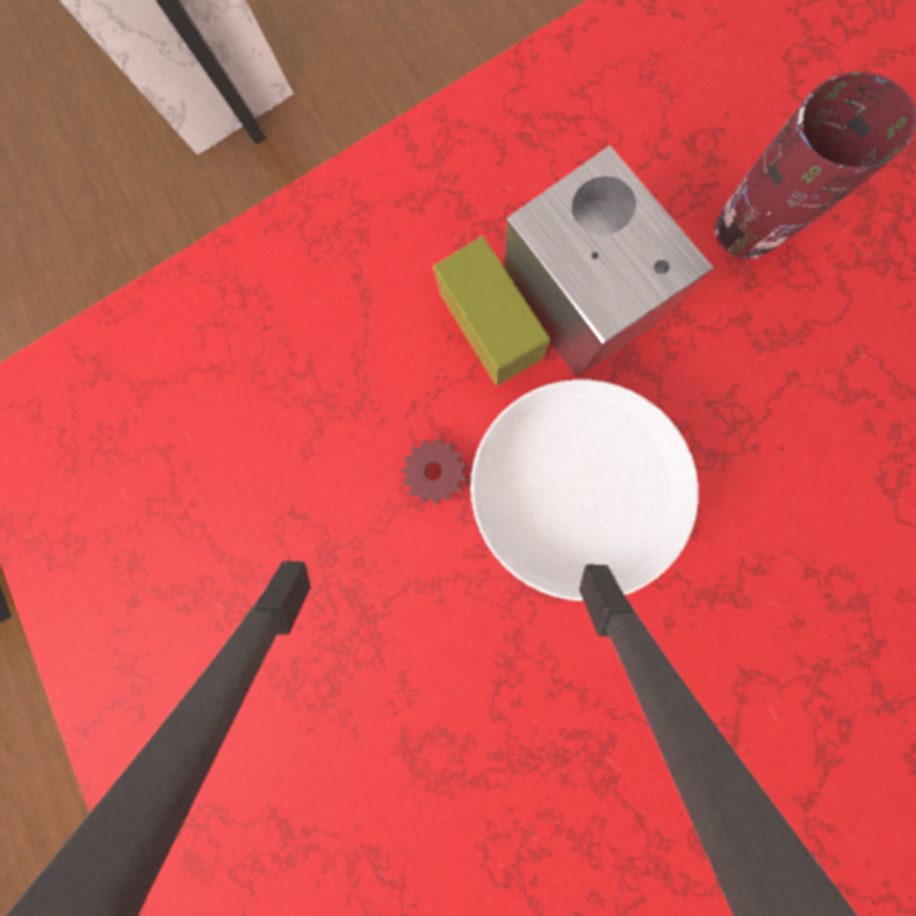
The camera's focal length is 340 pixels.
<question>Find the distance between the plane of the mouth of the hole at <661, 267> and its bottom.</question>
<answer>approximately 0.6 cm</answer>
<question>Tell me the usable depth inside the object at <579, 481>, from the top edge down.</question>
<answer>approximately 2.2 cm</answer>
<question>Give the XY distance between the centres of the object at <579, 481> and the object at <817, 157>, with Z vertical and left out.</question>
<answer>approximately 20.8 cm</answer>
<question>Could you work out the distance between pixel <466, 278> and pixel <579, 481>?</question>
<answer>approximately 14.3 cm</answer>
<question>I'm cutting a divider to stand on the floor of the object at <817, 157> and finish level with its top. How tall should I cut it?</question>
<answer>approximately 5.9 cm</answer>
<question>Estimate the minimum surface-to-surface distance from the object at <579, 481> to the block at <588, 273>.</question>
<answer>approximately 1.1 cm</answer>
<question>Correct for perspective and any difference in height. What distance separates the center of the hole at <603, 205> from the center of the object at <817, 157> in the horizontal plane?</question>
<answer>approximately 11.3 cm</answer>
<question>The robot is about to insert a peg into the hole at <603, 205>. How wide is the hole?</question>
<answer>approximately 3.3 cm</answer>
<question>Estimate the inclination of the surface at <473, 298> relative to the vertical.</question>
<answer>approximately 90°</answer>
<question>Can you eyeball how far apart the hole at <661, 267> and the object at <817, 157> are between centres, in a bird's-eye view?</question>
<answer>approximately 10.2 cm</answer>
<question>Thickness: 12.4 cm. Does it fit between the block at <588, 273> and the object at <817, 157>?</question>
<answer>no</answer>
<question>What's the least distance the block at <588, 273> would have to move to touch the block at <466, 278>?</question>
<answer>approximately 0.8 cm</answer>
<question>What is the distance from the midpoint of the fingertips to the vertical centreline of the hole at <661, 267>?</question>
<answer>approximately 16.9 cm</answer>
